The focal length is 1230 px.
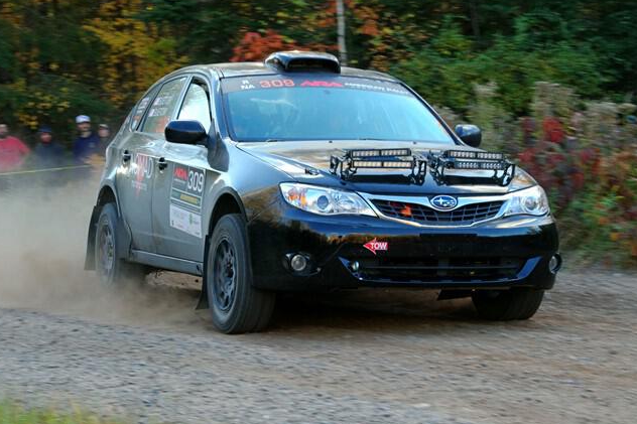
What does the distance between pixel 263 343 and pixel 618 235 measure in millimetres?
4838

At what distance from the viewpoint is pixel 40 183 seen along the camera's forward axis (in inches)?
680

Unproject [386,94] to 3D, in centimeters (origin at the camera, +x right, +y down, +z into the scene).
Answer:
(52, -90, 931)

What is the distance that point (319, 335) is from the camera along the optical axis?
7.94 metres

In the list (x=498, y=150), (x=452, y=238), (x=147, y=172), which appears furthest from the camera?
(x=498, y=150)

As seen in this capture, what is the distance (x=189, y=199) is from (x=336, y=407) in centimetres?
325

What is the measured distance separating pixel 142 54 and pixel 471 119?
44.6 feet

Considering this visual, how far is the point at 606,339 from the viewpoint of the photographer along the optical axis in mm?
7686

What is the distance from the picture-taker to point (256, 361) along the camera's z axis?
272 inches

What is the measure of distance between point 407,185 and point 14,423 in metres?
3.16

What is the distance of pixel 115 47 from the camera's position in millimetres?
27490

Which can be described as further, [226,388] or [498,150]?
[498,150]

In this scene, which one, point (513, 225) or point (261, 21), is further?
point (261, 21)

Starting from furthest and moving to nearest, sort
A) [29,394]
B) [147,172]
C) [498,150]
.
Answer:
[498,150], [147,172], [29,394]

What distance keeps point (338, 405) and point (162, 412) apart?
0.82 m

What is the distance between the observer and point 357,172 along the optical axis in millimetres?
7548

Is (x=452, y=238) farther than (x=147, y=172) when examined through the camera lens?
No

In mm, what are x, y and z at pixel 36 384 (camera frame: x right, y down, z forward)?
(-1451, 888, 6340)

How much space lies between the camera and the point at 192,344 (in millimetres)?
7436

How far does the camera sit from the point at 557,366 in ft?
22.3

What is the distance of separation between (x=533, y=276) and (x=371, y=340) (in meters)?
1.15

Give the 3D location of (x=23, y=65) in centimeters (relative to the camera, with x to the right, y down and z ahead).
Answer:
(-661, -328, 2748)

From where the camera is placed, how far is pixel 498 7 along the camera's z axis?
19.7 meters
